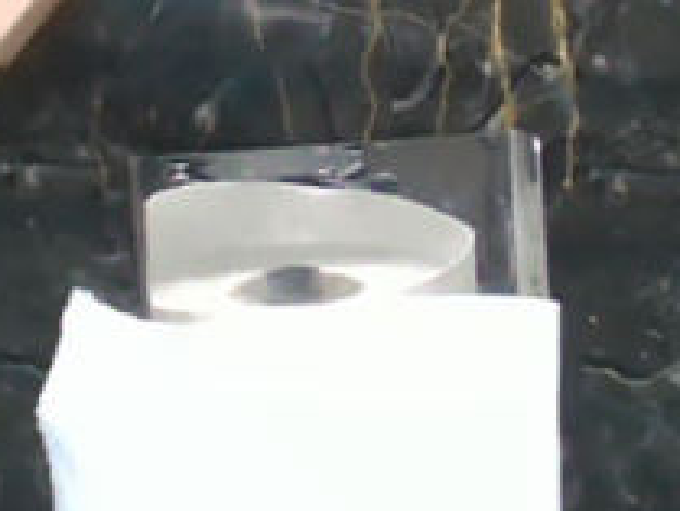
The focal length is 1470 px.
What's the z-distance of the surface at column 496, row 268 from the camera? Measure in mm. approx. 361 millimetres
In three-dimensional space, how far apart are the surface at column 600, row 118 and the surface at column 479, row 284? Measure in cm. approx. 5.0 centimetres
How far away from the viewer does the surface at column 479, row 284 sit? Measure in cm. approx. 36.3 centimetres
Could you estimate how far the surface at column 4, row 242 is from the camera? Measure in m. approx. 0.364 metres
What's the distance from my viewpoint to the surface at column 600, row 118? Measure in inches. approx. 14.1 inches
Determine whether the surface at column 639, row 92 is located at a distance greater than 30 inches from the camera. no
